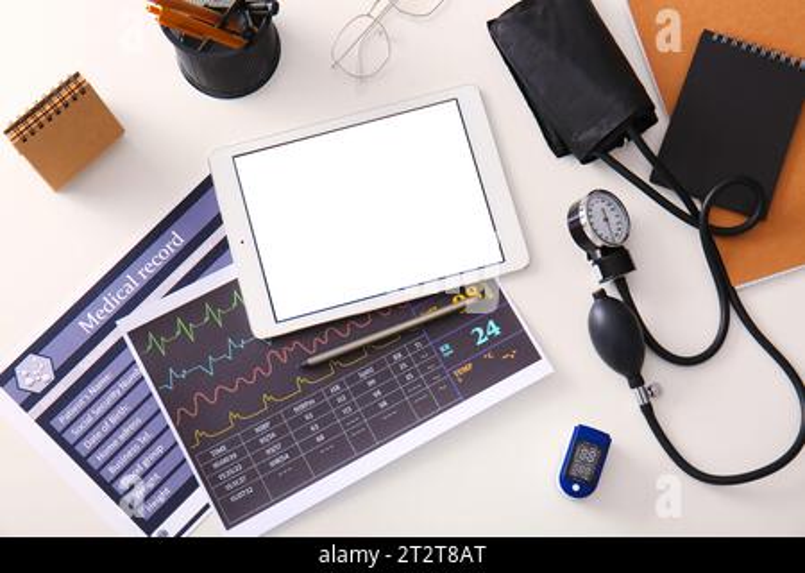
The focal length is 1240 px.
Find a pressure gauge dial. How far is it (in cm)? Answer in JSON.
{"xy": [600, 221], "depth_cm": 102.1}
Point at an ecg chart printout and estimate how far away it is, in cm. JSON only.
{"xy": [322, 407], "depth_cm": 102.2}
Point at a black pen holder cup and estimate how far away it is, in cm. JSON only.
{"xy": [229, 63], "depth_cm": 100.3}
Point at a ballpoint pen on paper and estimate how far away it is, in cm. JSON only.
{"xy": [389, 332], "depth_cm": 102.8}
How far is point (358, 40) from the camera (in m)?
1.070
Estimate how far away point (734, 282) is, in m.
1.050
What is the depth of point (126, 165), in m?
1.044
